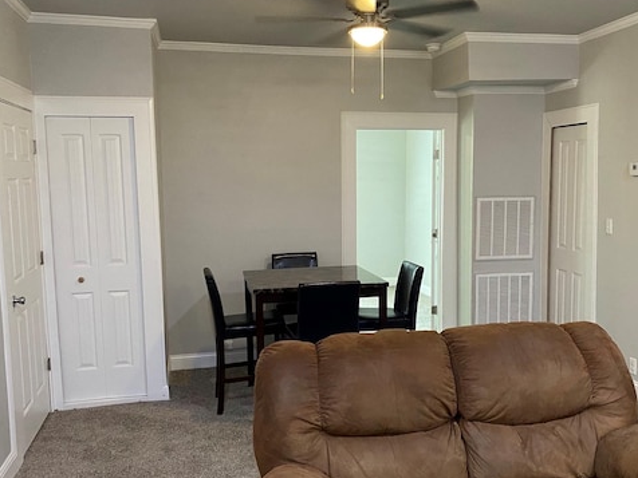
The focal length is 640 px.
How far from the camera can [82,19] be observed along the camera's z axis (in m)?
4.21

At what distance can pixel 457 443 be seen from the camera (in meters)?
2.30

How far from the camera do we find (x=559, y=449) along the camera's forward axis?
7.68ft

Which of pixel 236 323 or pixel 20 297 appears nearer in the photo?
pixel 20 297

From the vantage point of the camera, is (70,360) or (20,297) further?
(70,360)

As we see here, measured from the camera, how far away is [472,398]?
2340 mm

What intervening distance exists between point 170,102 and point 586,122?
10.6ft

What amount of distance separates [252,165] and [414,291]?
1.77 metres

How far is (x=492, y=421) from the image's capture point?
235 centimetres

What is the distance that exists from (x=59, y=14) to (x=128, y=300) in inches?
74.6

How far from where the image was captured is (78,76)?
14.0 ft

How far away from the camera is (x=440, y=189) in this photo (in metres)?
5.69

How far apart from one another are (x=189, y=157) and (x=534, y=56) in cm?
280

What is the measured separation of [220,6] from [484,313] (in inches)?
127

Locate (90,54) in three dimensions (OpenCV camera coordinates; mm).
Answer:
(-1472, -1196, 4278)

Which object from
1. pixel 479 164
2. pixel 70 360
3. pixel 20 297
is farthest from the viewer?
pixel 479 164

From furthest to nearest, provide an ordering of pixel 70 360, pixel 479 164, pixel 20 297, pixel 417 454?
pixel 479 164 > pixel 70 360 > pixel 20 297 > pixel 417 454

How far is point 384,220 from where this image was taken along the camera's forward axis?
28.1ft

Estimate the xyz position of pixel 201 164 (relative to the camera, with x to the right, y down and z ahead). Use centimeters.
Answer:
(-94, -60, 525)

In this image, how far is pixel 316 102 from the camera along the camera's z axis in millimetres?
5393

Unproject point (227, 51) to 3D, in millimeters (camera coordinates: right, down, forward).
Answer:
(-725, -1492, 5187)

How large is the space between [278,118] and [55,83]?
5.69 ft

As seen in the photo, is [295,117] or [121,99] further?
[295,117]
